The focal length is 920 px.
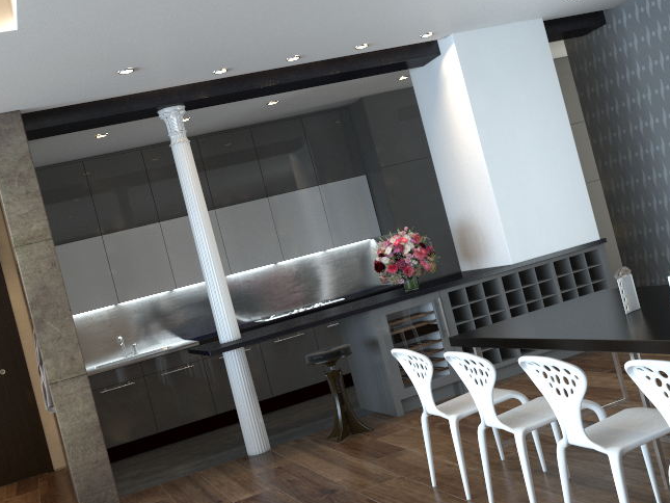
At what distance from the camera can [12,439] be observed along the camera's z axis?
9.35 m

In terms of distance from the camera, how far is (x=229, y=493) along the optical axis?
6403 mm

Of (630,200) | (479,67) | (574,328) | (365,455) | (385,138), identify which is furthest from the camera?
(385,138)

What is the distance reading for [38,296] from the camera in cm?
667

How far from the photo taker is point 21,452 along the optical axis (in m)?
9.37

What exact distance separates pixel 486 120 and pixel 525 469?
4.37m

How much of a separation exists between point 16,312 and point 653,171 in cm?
642

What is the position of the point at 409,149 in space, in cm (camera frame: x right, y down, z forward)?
(83, -113, 1017)

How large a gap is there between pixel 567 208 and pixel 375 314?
2047 millimetres

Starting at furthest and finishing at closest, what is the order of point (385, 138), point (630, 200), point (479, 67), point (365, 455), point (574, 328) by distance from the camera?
point (385, 138)
point (630, 200)
point (479, 67)
point (365, 455)
point (574, 328)

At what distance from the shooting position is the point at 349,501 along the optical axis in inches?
212

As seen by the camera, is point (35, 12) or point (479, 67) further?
point (479, 67)

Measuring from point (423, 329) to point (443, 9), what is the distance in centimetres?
258

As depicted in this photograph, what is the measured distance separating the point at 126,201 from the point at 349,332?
2.97 m

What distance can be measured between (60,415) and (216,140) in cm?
409

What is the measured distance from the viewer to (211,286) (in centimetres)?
750

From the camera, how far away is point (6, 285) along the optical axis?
9369 mm

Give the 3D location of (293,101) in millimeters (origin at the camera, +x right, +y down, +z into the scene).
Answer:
(-417, -1512, 9266)

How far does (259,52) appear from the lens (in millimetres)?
6820

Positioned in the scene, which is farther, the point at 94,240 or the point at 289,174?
the point at 289,174

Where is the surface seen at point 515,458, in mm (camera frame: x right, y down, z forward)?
(1051, 1203, 5344)

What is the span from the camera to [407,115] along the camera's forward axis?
10.2 m

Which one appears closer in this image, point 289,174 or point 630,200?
point 630,200
